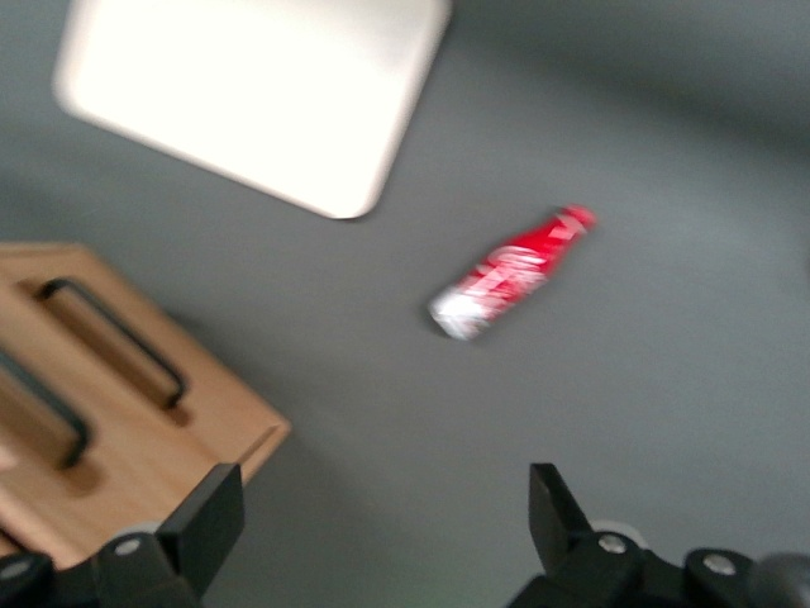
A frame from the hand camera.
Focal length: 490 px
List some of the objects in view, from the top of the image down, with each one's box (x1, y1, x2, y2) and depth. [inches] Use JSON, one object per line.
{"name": "white rectangular tray", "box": [54, 0, 449, 218], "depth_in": 21.2}
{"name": "red soda bottle", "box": [429, 205, 596, 339], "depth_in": 20.5}
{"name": "wooden drawer box", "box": [0, 244, 289, 567], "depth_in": 15.0}

